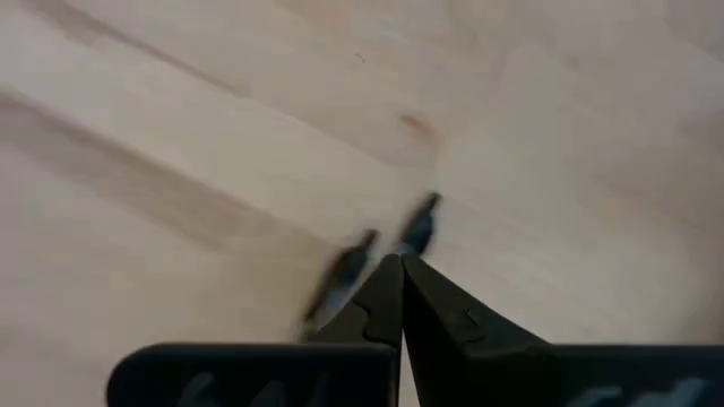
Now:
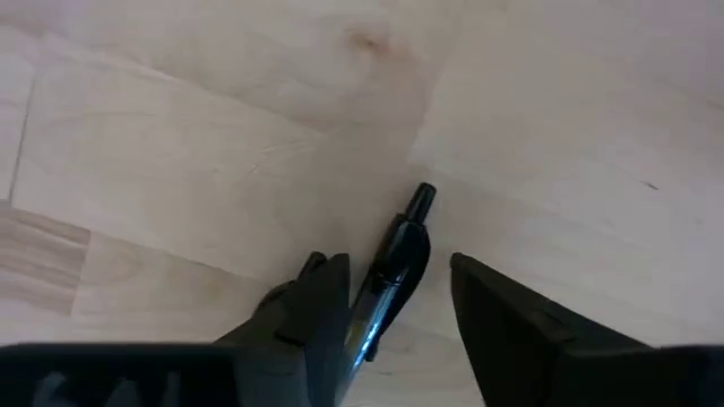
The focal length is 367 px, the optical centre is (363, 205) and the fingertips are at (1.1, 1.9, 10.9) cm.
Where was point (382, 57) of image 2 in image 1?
[418, 131]
